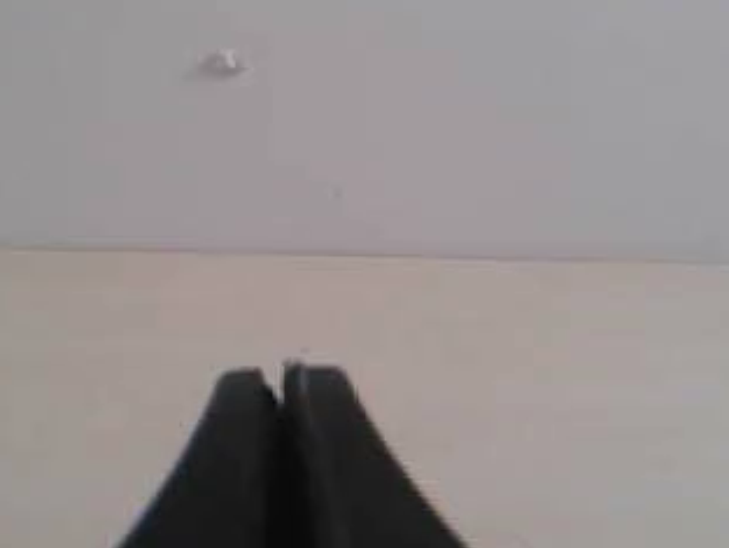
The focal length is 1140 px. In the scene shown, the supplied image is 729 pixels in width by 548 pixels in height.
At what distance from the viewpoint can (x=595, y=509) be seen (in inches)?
21.38

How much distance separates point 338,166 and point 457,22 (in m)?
0.12

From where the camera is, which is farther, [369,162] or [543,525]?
[369,162]

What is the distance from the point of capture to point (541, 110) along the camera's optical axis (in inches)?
29.10

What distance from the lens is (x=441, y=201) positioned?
2.464ft

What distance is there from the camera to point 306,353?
0.63 m

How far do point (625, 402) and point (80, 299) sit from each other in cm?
30.3

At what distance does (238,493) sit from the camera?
0.299ft

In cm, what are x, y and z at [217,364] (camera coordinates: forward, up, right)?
(60.5, -4.7, -7.7)

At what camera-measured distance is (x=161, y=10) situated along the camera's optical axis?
632mm

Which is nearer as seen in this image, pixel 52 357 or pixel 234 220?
pixel 52 357

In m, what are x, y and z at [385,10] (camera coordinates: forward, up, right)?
(0.673, 0.156, 0.013)

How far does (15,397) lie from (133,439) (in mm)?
65

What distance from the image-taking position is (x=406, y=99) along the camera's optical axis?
707 millimetres

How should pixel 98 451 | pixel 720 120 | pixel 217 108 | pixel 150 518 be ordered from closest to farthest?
1. pixel 150 518
2. pixel 98 451
3. pixel 217 108
4. pixel 720 120

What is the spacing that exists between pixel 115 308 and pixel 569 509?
0.871 ft

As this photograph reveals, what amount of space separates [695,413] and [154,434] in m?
0.29

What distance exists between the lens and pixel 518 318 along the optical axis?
712mm

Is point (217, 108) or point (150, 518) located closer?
point (150, 518)

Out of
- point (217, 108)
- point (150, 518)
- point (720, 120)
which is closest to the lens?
point (150, 518)

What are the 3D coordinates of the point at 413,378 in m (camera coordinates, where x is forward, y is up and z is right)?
(0.624, -0.055, 0.025)

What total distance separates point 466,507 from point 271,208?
0.26 metres

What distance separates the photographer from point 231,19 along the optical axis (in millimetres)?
648
